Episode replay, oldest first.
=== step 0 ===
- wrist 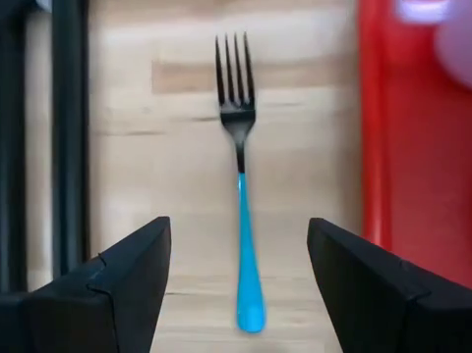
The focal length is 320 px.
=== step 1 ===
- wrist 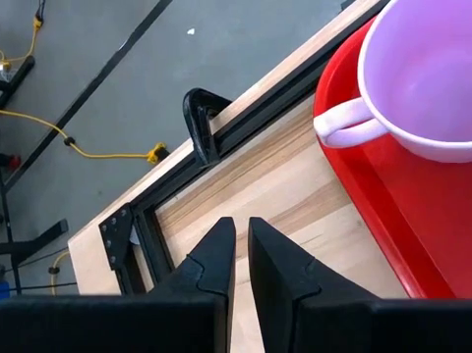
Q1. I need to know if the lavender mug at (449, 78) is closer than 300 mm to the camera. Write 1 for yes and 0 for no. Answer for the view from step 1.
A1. 1

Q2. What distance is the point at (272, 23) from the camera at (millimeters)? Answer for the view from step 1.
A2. Maybe 1298 mm.

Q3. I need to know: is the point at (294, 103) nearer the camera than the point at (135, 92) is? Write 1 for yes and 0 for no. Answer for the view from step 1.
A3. 1

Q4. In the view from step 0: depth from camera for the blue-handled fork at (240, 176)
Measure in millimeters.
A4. The camera is 231 mm from the blue-handled fork at (240, 176).

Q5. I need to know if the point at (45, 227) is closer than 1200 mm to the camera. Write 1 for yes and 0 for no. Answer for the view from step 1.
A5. 0

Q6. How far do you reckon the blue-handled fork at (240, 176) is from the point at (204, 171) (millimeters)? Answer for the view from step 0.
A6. I get 27 mm.

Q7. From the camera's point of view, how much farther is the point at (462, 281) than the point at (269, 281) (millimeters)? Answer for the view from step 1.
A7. The point at (462, 281) is 130 mm farther back.

